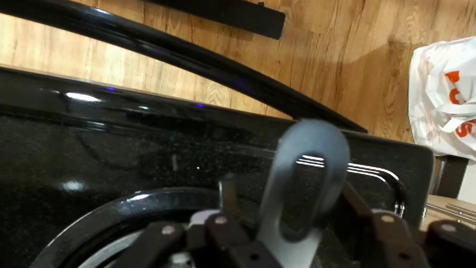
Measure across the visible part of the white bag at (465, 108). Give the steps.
Physical size ≈ 36.6 cm
Opposite edges: (465, 38), (465, 157)
Apparent size = 157 - 38 = 119 px
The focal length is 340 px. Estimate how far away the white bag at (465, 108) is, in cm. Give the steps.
Depth = focal length × physical size / apparent size = 340 × 36.6 / 119 = 104.6 cm
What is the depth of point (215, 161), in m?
0.24
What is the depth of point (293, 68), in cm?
117.1
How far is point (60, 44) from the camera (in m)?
1.04
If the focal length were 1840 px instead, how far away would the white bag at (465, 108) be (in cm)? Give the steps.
Depth = focal length × physical size / apparent size = 1840 × 36.6 / 119 = 565.9 cm
